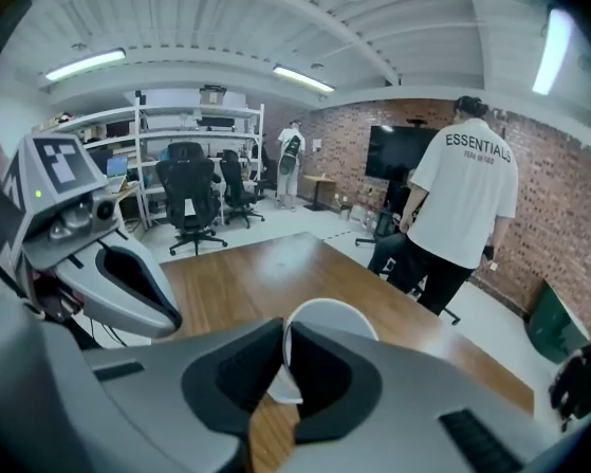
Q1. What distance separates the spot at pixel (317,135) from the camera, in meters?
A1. About 3.597 meters from the camera.

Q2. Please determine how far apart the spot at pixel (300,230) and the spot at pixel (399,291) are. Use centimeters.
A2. Around 216.9 centimeters.

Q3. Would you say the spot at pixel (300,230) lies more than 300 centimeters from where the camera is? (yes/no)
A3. No

